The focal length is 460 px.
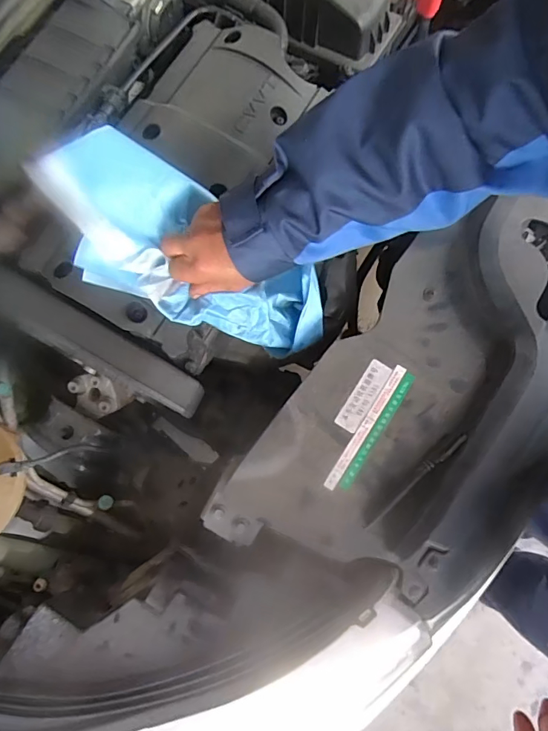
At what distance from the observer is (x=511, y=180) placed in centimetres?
33.9

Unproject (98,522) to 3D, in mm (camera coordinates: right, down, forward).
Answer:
(-241, 216, 630)

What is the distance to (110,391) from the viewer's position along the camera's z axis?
1.951ft

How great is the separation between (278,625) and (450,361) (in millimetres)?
320

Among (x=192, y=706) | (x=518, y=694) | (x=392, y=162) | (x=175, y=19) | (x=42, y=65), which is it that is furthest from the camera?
(x=518, y=694)

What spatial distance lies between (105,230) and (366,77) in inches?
10.67

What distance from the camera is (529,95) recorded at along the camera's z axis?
0.922 ft

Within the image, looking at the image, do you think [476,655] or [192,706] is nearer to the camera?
[192,706]

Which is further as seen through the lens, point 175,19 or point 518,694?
point 518,694

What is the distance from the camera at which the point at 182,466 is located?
27.32 inches

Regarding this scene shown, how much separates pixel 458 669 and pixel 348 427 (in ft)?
3.407

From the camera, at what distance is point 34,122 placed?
52.7 cm

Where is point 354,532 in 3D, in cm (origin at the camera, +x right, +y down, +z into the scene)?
(8.0, 16.7, 46.0)

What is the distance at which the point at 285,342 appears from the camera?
52.5 centimetres

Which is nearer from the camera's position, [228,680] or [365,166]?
[365,166]

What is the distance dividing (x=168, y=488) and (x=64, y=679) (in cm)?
28.4

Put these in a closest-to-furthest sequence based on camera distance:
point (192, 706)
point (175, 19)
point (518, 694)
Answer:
point (192, 706) < point (175, 19) < point (518, 694)

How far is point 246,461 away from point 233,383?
0.235 metres

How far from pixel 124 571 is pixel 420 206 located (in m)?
0.582

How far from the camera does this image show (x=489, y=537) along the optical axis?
0.492 metres

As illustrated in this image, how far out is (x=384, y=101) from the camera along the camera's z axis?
13.47 inches

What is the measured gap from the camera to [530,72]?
10.80 inches

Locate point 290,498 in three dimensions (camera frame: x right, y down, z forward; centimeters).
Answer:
(1.7, 13.7, 47.0)
